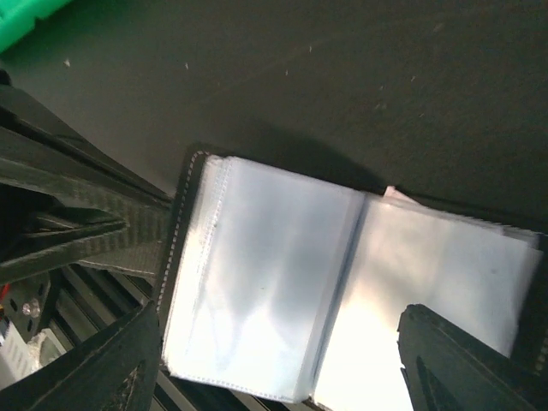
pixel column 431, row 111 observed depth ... 138 mm
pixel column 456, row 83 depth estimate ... 134 mm
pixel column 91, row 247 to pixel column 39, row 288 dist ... 201 mm
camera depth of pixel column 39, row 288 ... 278 mm
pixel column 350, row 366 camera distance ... 139 mm
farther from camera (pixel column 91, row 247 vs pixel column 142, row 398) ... Pixel column 91, row 247
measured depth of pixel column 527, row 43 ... 122 mm
